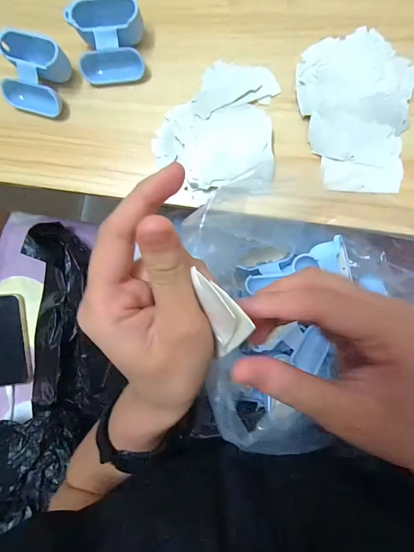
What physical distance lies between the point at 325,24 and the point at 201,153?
8.26 inches

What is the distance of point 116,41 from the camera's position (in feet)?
0.956

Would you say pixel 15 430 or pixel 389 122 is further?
pixel 15 430

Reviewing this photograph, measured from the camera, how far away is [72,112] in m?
0.324

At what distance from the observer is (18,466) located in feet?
1.322

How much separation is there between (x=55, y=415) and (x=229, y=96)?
476 mm

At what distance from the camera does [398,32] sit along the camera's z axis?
0.315 meters

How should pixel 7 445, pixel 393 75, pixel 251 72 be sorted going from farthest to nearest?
1. pixel 7 445
2. pixel 251 72
3. pixel 393 75

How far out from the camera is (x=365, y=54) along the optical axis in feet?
0.886

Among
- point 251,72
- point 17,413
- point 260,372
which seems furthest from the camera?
point 17,413

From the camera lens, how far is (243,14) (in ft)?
1.177

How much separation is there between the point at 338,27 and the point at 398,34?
0.193 feet

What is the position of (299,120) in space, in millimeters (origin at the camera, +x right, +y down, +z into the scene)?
(90, -150, 296)

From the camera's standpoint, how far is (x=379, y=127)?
277mm

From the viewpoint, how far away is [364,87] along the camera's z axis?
270 millimetres

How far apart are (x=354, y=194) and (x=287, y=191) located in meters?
0.064

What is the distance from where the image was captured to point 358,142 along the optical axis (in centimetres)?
28.2

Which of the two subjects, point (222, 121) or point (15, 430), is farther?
point (15, 430)

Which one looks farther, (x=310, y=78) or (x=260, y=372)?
(x=310, y=78)

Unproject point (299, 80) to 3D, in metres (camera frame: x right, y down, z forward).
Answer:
(0.086, -0.182, 0.287)

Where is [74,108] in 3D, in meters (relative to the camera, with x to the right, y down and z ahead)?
(-0.143, -0.179, 0.323)

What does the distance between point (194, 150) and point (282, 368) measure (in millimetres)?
228

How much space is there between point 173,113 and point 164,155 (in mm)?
42
